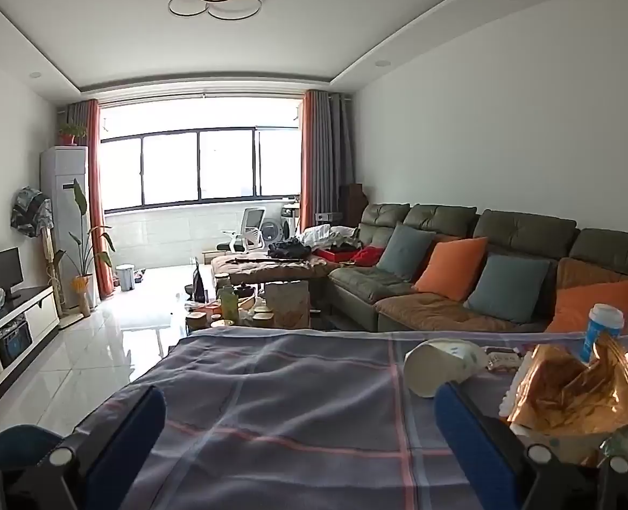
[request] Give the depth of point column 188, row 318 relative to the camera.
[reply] 102 cm
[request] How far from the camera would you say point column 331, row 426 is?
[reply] 24 cm
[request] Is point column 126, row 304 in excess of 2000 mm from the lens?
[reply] yes
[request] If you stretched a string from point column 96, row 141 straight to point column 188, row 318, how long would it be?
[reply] 297 cm
